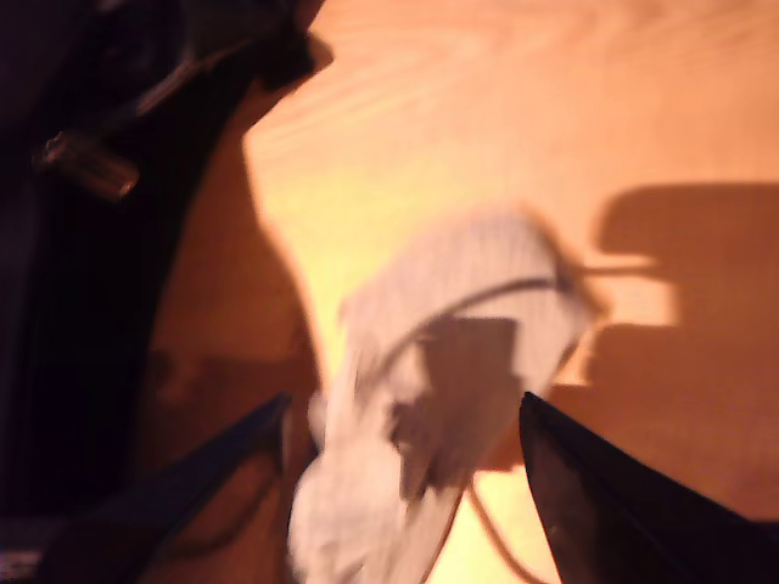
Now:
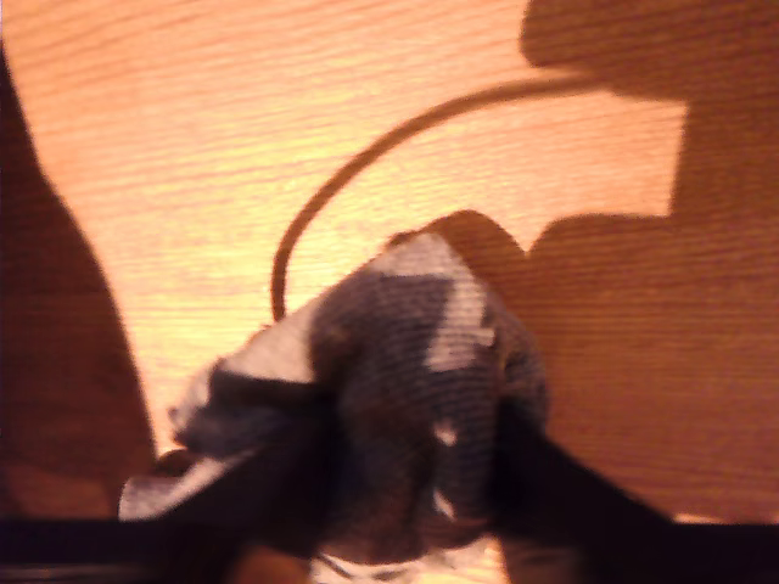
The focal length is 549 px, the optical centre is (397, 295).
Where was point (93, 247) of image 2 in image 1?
[296, 275]
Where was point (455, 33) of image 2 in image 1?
[507, 149]
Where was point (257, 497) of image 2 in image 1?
on the gripper
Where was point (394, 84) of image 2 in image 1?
[476, 175]
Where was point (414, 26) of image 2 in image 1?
[485, 147]
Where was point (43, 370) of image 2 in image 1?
[254, 356]
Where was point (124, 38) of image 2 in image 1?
[324, 163]
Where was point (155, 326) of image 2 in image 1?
[332, 319]
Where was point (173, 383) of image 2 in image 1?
[342, 355]
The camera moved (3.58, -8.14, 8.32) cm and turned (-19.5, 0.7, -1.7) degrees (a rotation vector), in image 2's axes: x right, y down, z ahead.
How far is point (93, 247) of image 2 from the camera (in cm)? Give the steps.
Same point in image 1: (296, 275)
Lens distortion: small
Without the rotation = (296, 275) rotated by (19.5, -0.7, 1.7) degrees = (285, 74)
Disparity in x = 285 - 93 = 192 px
Pixels from centre = 285 - 397 = -112 px
Depth = (focal length * move right - pixels from centre * move ahead) / disparity = (549 * 3.58 - (-112) * 8.32) / 192 = (1965.42 - (-931.84)) / 192 = 2897.26 / 192 = 15.1 cm
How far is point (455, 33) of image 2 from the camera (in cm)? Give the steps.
Same point in image 1: (507, 149)
Lens distortion: small
Without the rotation = (507, 149) rotated by (19.5, -0.7, 1.7) degrees = (526, -76)
Disparity in y = -76 - 33 = -109 px
Pixels from centre = -76 - 295 = -371 px
Depth = (focal length * move down - pixels from centre * move ahead) / disparity = (549 * (-8.14) - (-371) * 8.32) / (-109) = (-4468.86 - (-3086.72)) / (-109) = -1382.14 / (-109) = 12.7 cm
